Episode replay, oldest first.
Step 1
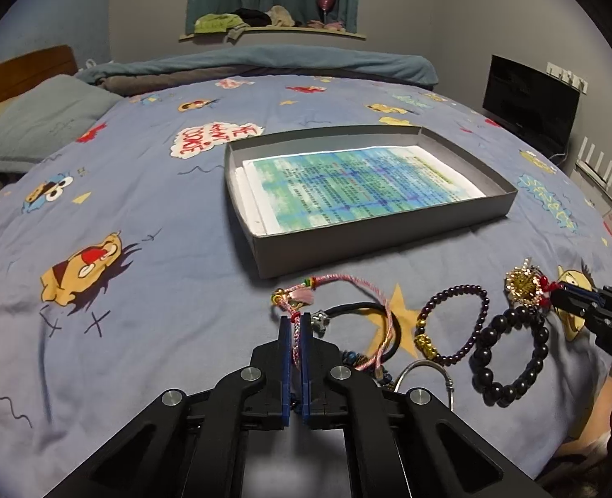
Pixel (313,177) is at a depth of twenty-seven centimetres.
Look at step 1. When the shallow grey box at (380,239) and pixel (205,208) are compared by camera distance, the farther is pixel (205,208).
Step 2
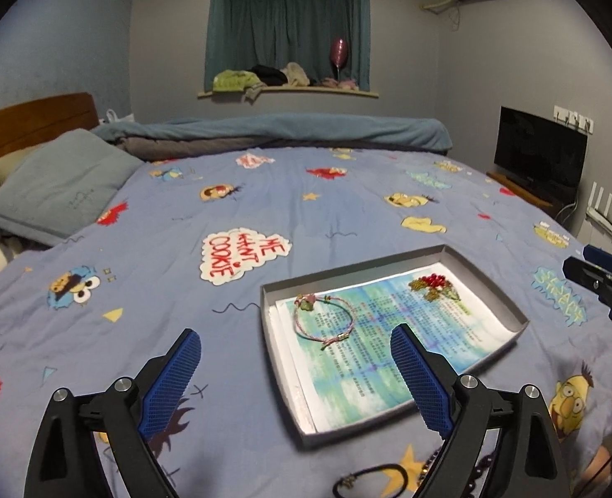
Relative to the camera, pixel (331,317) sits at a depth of thirty centimetres.
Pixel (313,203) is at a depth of fifty-eight centimetres.
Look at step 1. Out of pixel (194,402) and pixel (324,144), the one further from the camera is pixel (324,144).
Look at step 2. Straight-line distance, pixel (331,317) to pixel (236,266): seventeen centimetres.
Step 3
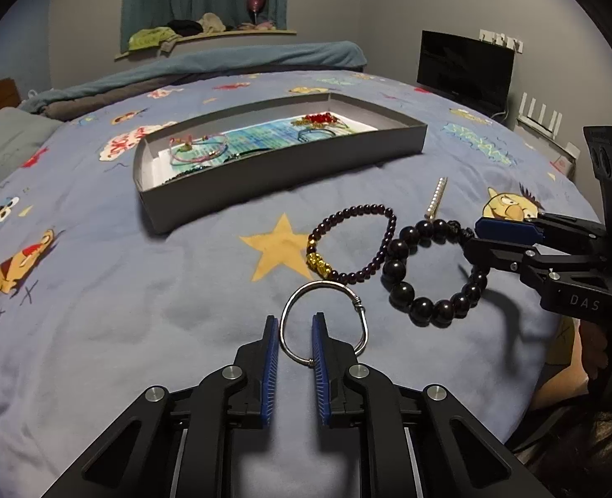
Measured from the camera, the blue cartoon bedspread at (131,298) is twelve centimetres away.
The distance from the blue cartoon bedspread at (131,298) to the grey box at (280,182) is thirteen centimetres.
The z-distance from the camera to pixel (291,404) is ten centimetres.
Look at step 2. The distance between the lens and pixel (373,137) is one hundred eleven centimetres.
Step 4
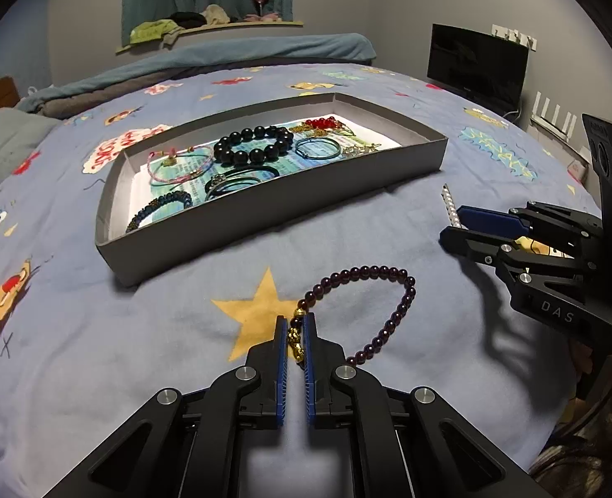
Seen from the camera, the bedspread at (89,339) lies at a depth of ten centimetres.
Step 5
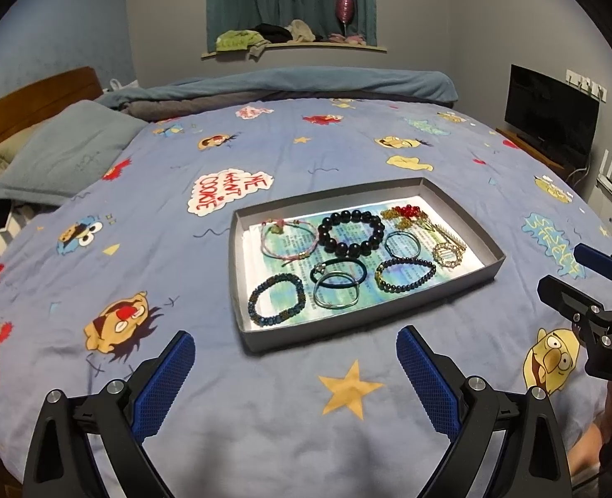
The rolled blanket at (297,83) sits ninety-nine centimetres from the camera.
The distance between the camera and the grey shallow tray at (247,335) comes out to nineteen centimetres.
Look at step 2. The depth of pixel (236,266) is thirty-eight centimetres.
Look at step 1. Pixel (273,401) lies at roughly six centimetres from the camera.
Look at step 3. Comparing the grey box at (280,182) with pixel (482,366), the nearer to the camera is pixel (482,366).
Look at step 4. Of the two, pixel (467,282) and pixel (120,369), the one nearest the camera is pixel (120,369).
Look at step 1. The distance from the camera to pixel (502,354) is thirteen centimetres.
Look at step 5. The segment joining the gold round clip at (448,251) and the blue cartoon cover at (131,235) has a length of forty-seven centimetres.
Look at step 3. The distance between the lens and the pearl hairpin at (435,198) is nineteen centimetres.
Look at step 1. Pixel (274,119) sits forty-three centimetres from the camera.
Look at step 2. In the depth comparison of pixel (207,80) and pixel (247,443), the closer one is pixel (247,443).
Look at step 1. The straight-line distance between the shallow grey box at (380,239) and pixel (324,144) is nineteen centimetres.
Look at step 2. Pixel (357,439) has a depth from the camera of seventeen centimetres.
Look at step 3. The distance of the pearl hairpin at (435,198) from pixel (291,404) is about eighteen centimetres.
